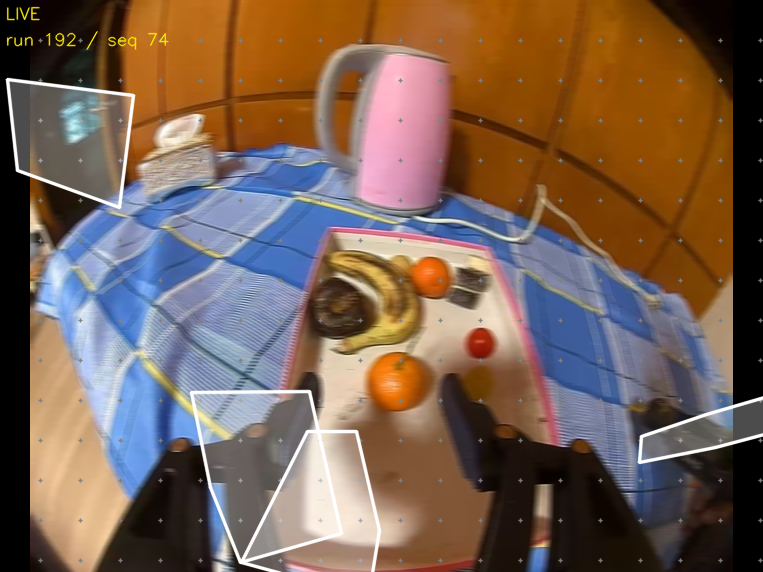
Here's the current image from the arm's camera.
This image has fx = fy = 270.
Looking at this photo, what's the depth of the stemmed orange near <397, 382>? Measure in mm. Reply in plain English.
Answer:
The stemmed orange near <397, 382> sits about 164 mm away.
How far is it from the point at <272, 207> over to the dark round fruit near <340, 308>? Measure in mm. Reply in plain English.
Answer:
It's about 251 mm.
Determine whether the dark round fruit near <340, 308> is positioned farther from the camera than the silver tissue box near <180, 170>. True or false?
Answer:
False.
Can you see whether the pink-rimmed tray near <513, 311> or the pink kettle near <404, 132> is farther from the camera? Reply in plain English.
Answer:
That's the pink kettle.
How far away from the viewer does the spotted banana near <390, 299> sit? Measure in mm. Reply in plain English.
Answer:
I'd say 226 mm.
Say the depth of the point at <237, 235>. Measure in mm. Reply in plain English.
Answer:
Around 314 mm.
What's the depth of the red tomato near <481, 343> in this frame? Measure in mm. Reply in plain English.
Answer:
Looks like 209 mm.
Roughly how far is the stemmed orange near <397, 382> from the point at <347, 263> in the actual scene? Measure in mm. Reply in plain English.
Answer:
Just about 135 mm.
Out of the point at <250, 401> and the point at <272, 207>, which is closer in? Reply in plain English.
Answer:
The point at <250, 401> is the nearer one.
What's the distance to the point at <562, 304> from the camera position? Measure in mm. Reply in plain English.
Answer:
Somewhere near 302 mm.
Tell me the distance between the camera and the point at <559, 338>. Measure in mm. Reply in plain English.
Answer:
258 mm from the camera.
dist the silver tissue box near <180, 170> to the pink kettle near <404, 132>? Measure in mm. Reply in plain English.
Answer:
430 mm or so.
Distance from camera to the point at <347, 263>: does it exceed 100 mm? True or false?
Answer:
True.
